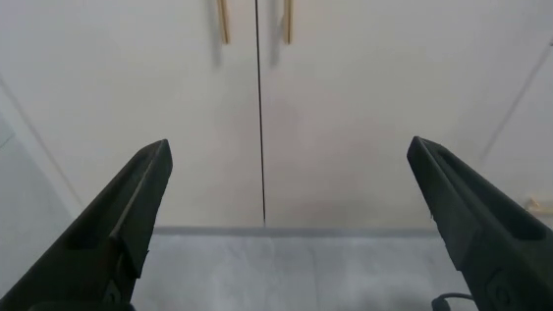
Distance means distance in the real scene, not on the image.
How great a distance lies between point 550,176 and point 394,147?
38.0 centimetres

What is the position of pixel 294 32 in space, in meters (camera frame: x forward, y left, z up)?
(0.439, -0.025, 0.169)

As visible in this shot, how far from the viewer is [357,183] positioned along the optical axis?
664 mm

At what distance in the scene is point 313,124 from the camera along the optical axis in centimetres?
55.0

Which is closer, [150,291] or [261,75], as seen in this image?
[261,75]

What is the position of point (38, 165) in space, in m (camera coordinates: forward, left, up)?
(0.596, 0.462, -0.019)

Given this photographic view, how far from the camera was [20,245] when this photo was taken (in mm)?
561

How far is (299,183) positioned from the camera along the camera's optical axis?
2.164 ft

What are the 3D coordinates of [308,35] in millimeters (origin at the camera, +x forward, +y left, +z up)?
(442, -45, 166)

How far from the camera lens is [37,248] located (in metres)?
0.606

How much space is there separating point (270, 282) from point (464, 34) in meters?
0.668

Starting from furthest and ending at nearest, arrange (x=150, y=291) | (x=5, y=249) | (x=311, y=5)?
1. (x=150, y=291)
2. (x=5, y=249)
3. (x=311, y=5)

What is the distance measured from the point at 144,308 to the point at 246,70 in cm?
63.2

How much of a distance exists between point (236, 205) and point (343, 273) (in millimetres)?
348

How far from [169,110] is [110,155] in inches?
6.67

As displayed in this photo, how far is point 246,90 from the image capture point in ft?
1.640

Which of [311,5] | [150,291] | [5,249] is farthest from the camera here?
[150,291]

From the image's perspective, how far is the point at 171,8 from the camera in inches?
16.16

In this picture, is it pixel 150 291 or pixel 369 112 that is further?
pixel 150 291

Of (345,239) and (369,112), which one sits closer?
(369,112)

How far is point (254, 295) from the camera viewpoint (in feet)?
2.554

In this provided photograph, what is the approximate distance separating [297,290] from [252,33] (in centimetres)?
62.4

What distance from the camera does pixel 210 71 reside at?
1.555 feet
